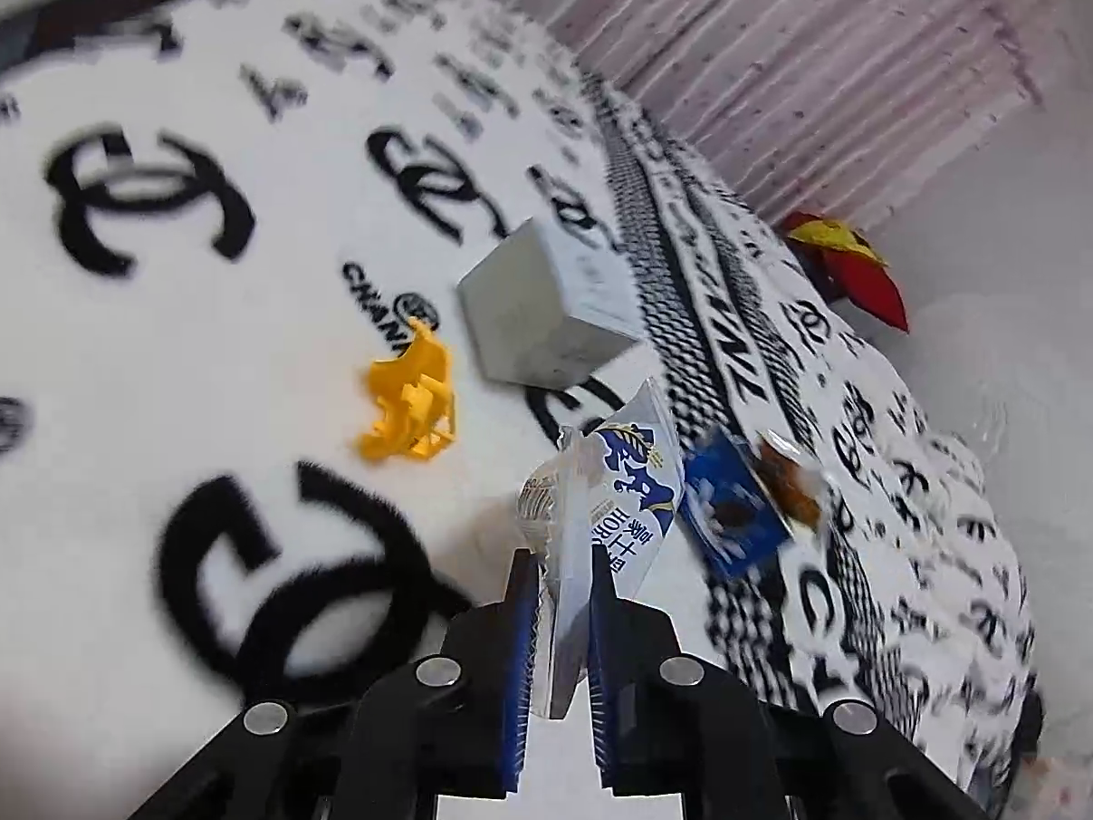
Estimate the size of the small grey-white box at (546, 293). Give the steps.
Actual span ≈ 9.2 cm
Endpoints: (524, 222), (576, 386)
Span in the image = √((576 − 524)² + (386 − 222)²) = 172 px
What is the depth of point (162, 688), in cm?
10.6
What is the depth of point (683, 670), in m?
0.077
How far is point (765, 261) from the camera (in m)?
1.099
